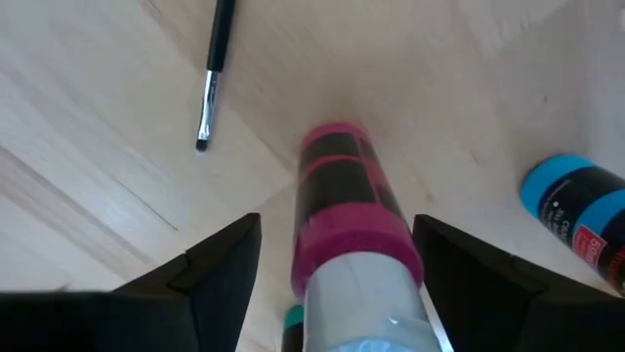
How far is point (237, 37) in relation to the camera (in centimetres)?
12.1

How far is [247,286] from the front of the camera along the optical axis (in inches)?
3.57

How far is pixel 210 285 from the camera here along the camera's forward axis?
6.5 cm

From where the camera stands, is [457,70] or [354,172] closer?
[354,172]

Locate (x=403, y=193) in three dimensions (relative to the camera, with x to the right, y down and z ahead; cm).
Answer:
(4.5, 0.9, 15.4)

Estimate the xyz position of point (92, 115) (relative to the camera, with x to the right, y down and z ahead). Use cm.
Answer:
(-9.4, -2.5, 13.6)

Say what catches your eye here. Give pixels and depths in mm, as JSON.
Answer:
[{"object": "table", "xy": [89, 176], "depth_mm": 149}, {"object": "blue bottle", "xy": [576, 215], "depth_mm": 123}, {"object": "pink bottle", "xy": [342, 206], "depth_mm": 79}]

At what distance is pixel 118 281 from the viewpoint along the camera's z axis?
0.593ft

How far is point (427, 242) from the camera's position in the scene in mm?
95

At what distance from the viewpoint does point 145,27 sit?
0.392 ft

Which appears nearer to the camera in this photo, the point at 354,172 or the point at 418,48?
the point at 354,172

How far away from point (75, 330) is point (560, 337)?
2.77 inches

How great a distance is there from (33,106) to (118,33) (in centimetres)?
5.2

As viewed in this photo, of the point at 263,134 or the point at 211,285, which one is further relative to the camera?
the point at 263,134

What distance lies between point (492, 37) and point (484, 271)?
96 mm

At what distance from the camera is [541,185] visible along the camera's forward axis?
0.141m

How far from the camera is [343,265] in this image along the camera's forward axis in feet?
0.218

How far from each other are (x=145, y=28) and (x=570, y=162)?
18.5 centimetres
